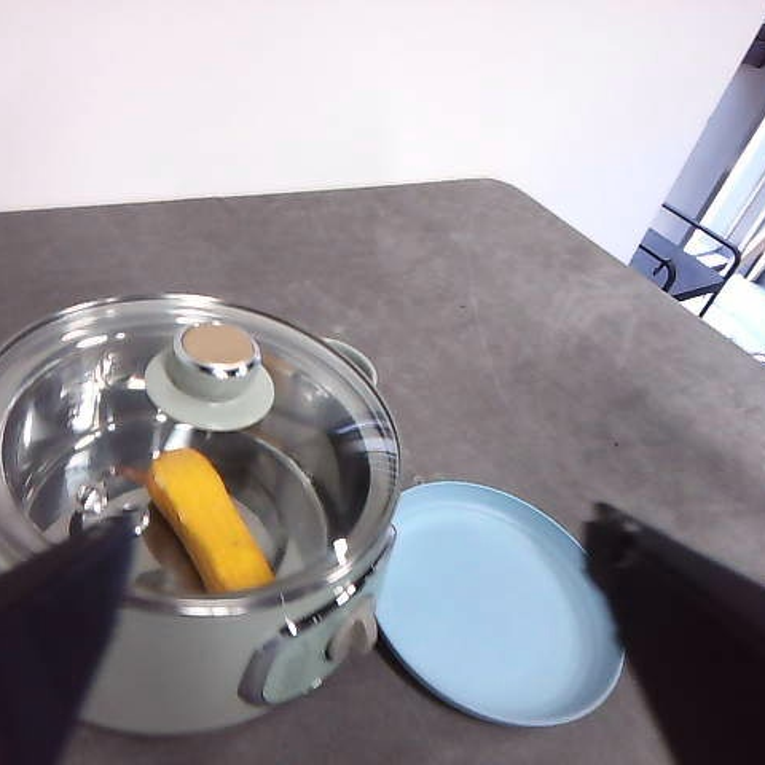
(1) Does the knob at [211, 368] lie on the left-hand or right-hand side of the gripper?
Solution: Left.
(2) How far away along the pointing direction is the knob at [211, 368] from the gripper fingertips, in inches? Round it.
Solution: 9 inches.
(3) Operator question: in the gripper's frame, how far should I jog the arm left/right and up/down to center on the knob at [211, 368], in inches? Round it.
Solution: Left 3 inches; down 2 inches.
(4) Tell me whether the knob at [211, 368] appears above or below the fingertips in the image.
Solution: Above.
